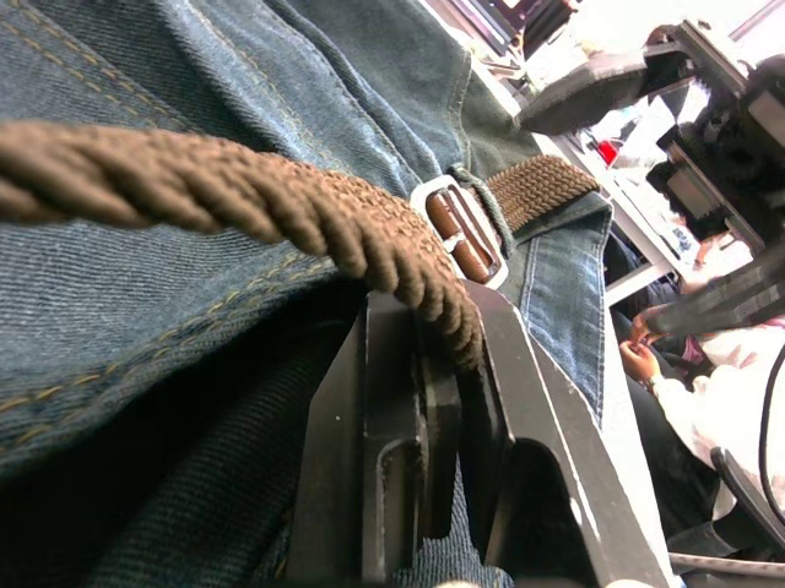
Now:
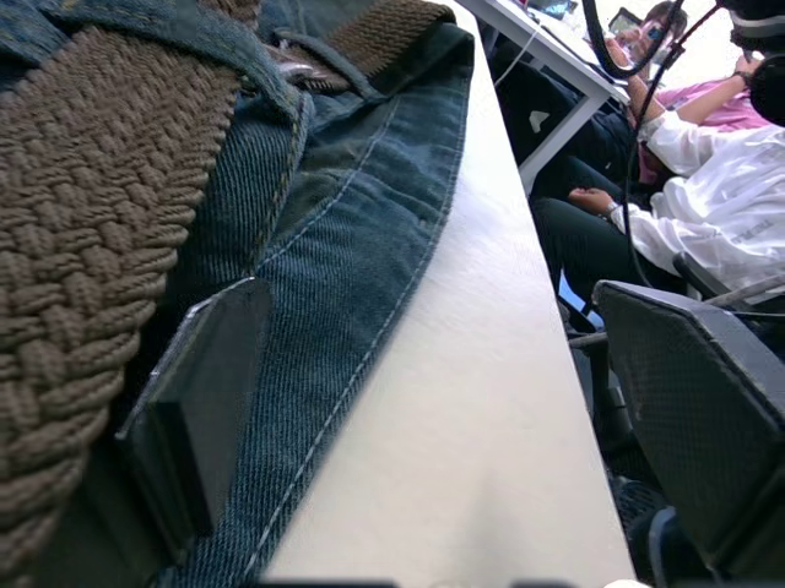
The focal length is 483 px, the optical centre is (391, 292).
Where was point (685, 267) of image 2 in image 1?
[723, 464]
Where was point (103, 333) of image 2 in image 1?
on the gripper
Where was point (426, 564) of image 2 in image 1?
out of view
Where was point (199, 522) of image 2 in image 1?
on the gripper
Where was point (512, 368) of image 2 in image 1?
out of view
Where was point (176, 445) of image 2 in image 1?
on the gripper
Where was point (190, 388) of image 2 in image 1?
on the gripper
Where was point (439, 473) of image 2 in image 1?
out of view
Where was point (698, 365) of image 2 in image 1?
on the gripper
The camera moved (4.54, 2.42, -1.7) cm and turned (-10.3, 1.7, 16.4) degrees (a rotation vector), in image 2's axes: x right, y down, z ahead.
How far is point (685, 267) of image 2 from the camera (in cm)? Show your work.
Same point in image 1: (723, 464)
Lens distortion: small
With the camera's turn undone = (723, 464) rotated by (10.3, -1.7, -16.4) degrees = (715, 278)
Parallax in x = 715 − 685 = 30 px
Pixels from centre = 715 − 391 = 324 px
Depth = (focal length × move right − pixels from centre × move ahead) / parallax = (483 × 4.54 − 324 × (-1.7)) / 30 = (2192.82 − (-550.8)) / 30 = 2743.62 / 30 = 91.5 cm
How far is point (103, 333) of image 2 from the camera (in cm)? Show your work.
Same point in image 1: it moves with the camera, so can't triangulate
Depth ≈ 6.2 cm
